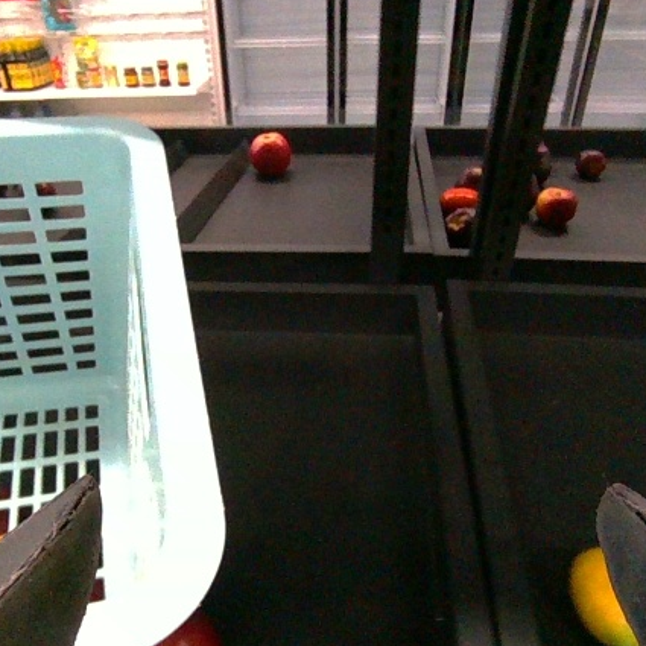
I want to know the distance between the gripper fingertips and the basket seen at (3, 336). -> Roughly 374 mm
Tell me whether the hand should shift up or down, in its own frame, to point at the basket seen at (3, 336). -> Down
